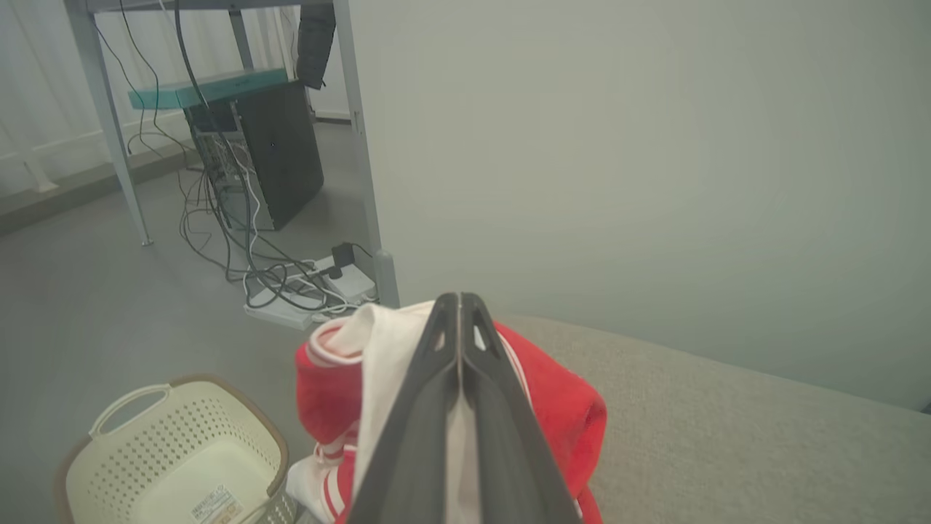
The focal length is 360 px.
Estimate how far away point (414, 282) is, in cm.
75.9
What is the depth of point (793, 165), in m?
0.416
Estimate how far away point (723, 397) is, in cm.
29.3
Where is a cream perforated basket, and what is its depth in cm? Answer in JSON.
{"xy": [185, 466], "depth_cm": 60.5}
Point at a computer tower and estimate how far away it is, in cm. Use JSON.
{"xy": [260, 117], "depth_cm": 122.3}
